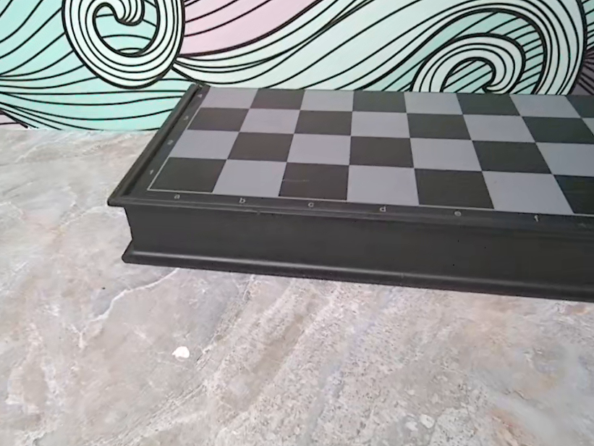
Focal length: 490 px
Point x=234, y=379 has a depth from the camera of 22.1 cm.
The photo places point x=331, y=368 at a depth of 22.9 cm.
Along the camera's viewing axis, point x=448, y=144 is 33.3 cm out.
Along the depth axis, point x=331, y=32 lies beyond point x=73, y=294 by 17.9 cm.
The range from the camera to point x=512, y=86 is 46.6 cm.
